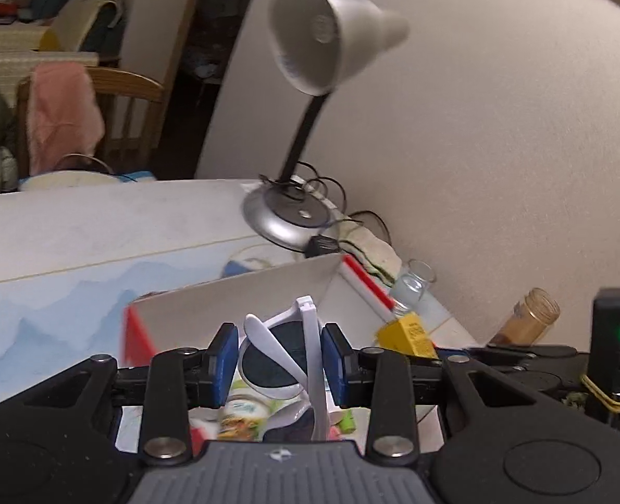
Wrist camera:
depth of the spot at <460, 288>
A rough figure will do.
=> 75 cm
What distance separates the spot at <560, 406> from the spot at <222, 487>? A rough figure will do.
=> 7 cm
Depth check: is the spot at <222, 487> in front of the spot at <260, 156> from the camera's point of view?
=> yes
Length of the straight line joining the spot at <260, 156> and the spot at <460, 288>? A rough figure will do.
=> 65 cm
